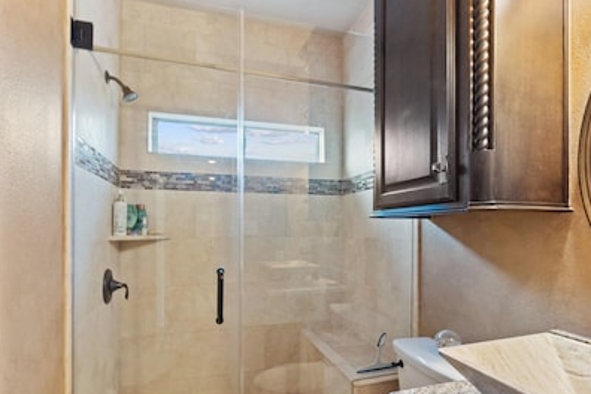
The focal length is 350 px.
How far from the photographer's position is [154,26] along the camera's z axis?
7.36 ft

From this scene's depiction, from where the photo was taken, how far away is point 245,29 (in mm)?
2323

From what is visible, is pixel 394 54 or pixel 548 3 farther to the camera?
pixel 394 54

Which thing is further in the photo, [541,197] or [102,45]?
[102,45]

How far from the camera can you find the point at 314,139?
95.5 inches

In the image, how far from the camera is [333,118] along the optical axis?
2.43 metres

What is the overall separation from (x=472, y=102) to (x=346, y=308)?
1.61m

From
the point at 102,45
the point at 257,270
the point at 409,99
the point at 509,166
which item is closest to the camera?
the point at 509,166

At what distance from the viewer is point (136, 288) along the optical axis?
2.10m

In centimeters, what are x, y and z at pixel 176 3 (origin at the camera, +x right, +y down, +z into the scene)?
(-72, -115, 228)

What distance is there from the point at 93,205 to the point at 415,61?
151 centimetres

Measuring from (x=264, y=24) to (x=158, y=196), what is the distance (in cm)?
129

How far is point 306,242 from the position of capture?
232 cm

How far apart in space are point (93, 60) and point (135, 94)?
400mm

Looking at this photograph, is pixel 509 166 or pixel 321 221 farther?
pixel 321 221

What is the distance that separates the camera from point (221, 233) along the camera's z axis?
2.22 meters

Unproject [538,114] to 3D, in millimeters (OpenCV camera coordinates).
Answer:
(674, -222, 1009)

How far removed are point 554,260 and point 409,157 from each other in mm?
539

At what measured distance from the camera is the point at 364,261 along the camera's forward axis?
2190 millimetres

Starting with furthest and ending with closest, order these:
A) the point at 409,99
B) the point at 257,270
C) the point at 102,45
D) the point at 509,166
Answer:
the point at 257,270 > the point at 102,45 > the point at 409,99 > the point at 509,166

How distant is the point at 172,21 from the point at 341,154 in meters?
1.32

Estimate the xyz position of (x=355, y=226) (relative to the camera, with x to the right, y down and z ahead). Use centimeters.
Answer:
(39, 20, 227)

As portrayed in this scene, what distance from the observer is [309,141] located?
2420 millimetres
